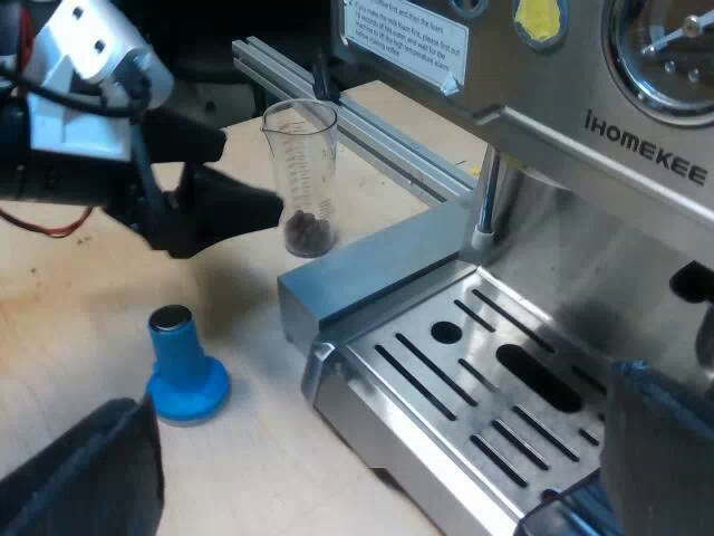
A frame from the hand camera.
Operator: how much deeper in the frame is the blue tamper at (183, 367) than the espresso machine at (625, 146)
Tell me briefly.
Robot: Just about 21.6cm.
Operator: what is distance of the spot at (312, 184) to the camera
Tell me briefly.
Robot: Maybe 49.5cm.
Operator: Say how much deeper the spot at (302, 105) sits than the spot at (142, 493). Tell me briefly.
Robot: Estimated 40.3cm.
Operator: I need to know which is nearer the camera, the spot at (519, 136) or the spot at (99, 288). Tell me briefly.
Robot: Closer: the spot at (519, 136)
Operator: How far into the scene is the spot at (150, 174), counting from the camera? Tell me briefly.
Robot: Close to 37.1cm.
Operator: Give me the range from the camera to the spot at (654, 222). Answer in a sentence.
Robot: It's about 19.1cm away.
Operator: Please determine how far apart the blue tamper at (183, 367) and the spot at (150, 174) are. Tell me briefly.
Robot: Around 11.4cm.
